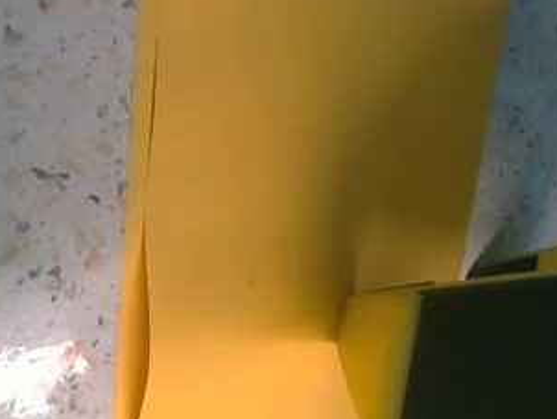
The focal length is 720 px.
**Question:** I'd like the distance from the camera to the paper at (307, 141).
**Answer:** 151 mm.

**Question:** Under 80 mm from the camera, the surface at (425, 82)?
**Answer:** No.

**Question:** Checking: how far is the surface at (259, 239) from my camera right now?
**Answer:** 148 mm.

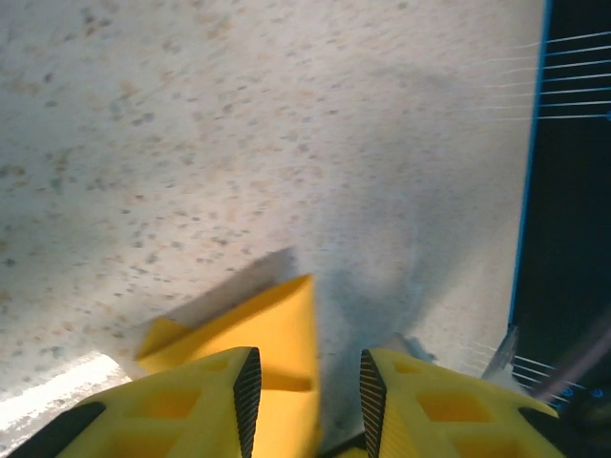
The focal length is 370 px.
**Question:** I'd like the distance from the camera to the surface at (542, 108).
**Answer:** 577 mm.

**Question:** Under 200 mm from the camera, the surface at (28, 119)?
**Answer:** Yes.

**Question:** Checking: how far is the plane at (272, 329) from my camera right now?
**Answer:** 156 mm.

